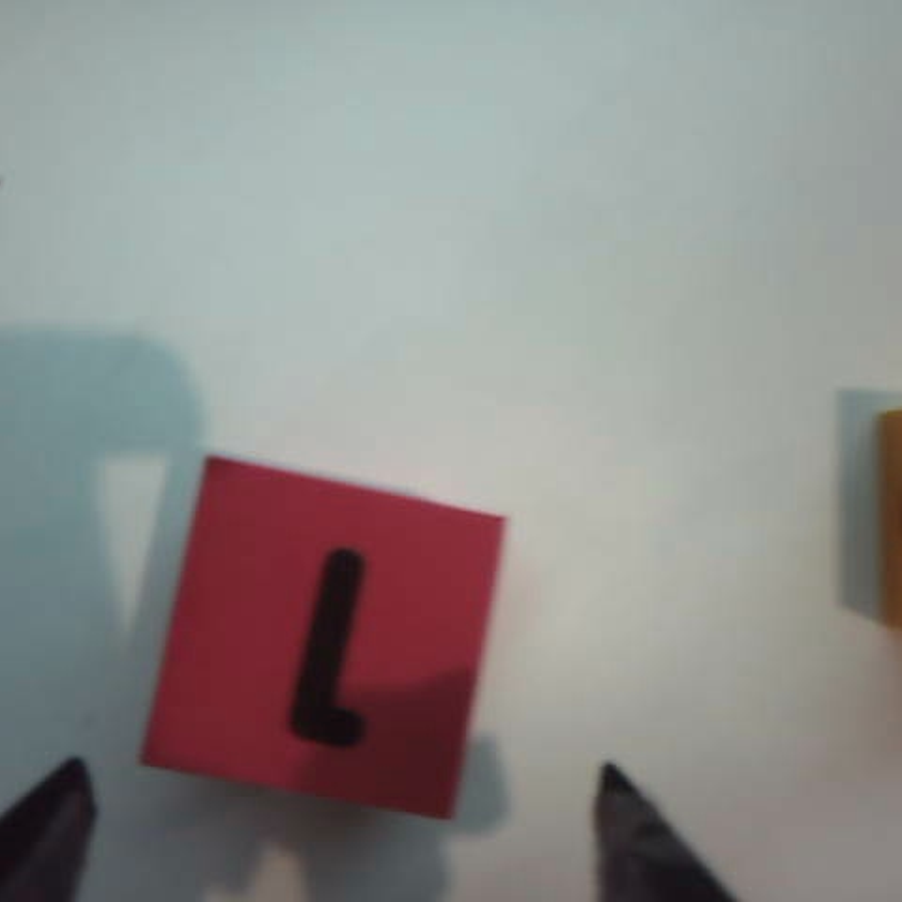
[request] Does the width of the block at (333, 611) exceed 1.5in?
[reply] Yep.
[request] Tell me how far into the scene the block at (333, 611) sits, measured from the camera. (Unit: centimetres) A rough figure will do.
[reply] 14cm.
